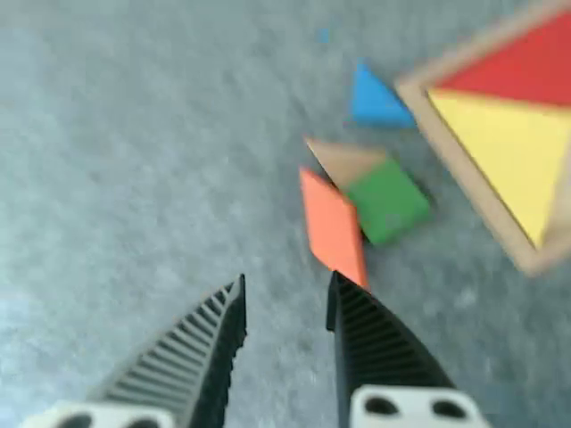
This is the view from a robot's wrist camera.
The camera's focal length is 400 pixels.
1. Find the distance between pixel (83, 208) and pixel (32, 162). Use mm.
44
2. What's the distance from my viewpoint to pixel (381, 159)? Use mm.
204
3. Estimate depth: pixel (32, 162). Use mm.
241
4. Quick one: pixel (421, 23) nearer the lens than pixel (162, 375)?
No
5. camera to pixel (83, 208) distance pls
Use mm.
233
